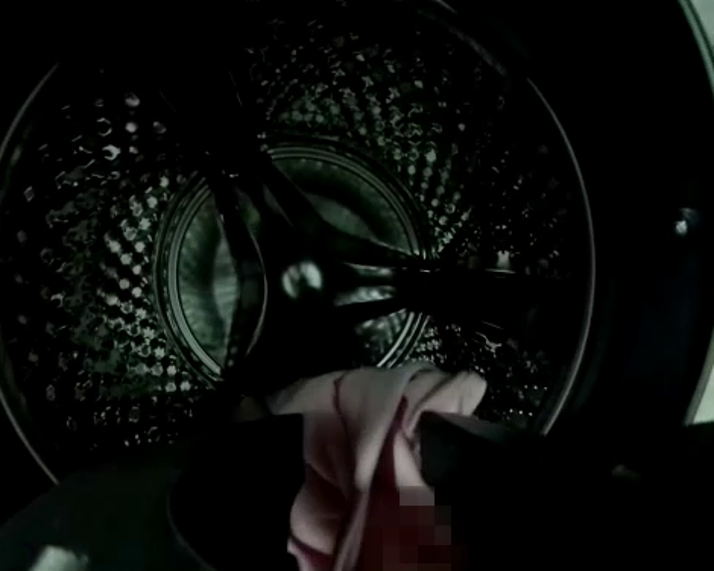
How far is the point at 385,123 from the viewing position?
30.5 cm

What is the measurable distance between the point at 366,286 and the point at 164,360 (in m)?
0.387

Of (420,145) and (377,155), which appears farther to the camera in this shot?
(377,155)

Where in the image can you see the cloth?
[336, 503]

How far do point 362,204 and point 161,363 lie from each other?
446 millimetres

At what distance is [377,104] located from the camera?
0.268m

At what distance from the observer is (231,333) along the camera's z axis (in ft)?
1.249

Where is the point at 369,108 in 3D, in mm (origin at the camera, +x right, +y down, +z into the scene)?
(17, -250, 283)

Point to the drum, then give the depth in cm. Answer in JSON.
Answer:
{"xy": [284, 213], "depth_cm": 38.1}

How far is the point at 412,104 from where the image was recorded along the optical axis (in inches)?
9.62

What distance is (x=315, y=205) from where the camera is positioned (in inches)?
15.40

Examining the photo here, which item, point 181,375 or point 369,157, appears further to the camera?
point 369,157

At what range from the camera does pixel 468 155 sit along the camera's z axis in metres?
0.262

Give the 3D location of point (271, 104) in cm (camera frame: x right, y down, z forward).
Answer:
(-12.3, -26.3, 27.7)

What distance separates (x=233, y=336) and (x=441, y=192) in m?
0.440

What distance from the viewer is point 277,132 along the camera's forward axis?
360 mm

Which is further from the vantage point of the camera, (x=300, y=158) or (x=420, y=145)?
(x=300, y=158)

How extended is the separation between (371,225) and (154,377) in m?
0.449

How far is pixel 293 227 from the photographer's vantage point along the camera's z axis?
1.266ft
